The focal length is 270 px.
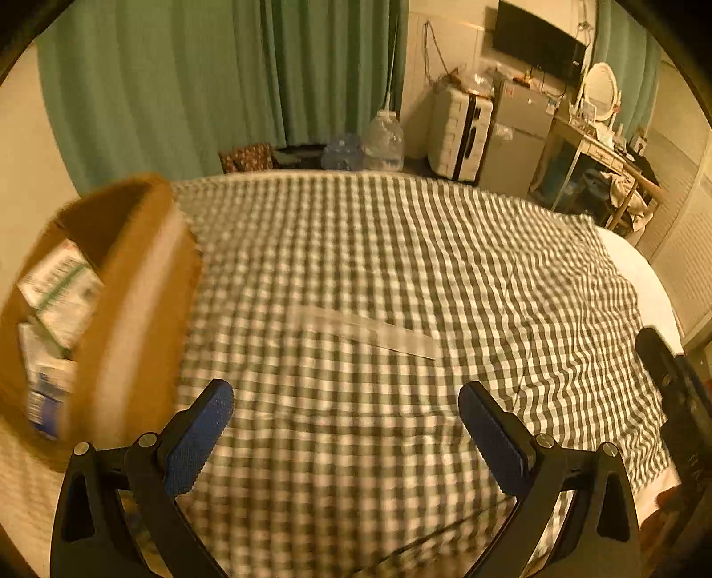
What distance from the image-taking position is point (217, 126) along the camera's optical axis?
1.056 m

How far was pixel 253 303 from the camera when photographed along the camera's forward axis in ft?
0.982

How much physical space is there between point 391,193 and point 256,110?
159.9cm

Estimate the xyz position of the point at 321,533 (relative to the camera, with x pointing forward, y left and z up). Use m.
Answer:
(0.167, 0.020, -0.190)

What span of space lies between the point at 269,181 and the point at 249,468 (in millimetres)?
411

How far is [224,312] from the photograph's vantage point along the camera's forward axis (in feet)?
0.958

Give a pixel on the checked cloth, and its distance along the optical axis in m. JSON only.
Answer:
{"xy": [401, 249], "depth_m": 0.345}

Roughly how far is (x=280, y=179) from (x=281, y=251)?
0.161 meters

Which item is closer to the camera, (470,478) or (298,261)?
(470,478)

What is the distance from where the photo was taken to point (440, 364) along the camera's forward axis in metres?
0.261

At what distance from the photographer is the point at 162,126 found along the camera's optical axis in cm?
66.2

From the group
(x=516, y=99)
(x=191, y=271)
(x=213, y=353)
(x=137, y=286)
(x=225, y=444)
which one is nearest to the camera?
(x=137, y=286)

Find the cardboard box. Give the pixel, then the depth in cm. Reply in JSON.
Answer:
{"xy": [134, 303], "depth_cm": 18.2}

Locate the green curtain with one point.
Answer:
(178, 89)

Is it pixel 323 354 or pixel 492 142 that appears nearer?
pixel 323 354

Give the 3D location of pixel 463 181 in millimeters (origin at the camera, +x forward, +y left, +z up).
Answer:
(1484, -737, 765)

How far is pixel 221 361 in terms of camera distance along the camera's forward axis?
25.9 centimetres

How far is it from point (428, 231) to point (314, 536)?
0.382 metres

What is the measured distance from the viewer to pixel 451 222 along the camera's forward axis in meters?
0.375

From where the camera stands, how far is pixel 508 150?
4.031ft
